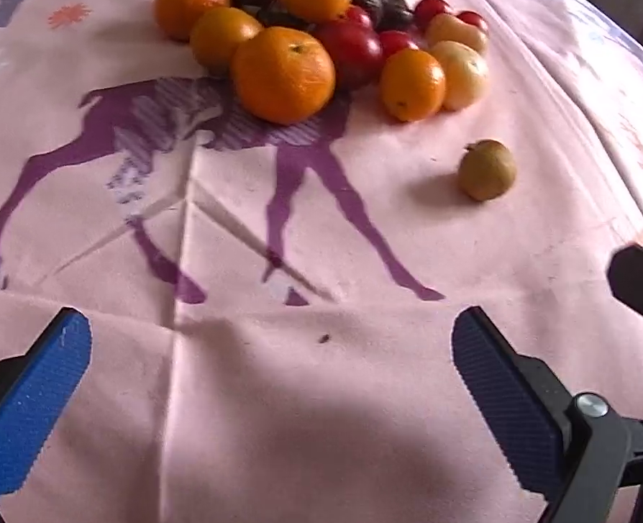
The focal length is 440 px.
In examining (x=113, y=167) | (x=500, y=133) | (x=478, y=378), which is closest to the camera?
(x=478, y=378)

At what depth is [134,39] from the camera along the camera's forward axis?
0.23 m

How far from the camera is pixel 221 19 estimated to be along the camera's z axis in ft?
0.63

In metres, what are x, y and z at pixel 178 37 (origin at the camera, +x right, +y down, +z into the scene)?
(-0.082, -0.129, 0.223)

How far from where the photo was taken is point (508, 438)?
0.08 meters

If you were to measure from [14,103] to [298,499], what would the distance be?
0.740 ft

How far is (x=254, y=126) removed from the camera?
19.8cm

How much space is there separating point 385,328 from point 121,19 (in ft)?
0.83

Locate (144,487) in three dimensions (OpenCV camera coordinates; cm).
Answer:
(-4.7, 6.6, 10.6)

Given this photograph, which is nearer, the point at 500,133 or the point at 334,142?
the point at 334,142

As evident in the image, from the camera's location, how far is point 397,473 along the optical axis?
4.71 inches

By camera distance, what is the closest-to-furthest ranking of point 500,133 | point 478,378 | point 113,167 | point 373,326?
point 478,378, point 373,326, point 113,167, point 500,133

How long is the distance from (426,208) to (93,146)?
5.97 inches

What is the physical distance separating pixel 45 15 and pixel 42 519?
306 mm

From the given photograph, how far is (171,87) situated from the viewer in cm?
20.7

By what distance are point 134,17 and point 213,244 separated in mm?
192

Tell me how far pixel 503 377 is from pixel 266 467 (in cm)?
6.9

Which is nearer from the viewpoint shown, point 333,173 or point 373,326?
point 373,326

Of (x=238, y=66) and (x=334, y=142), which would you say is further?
(x=334, y=142)

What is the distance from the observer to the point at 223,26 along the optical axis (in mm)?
191

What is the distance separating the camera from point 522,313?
0.16 m

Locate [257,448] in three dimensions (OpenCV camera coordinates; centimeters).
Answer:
(-1.7, 5.4, 11.9)

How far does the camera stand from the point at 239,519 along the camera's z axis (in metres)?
0.11
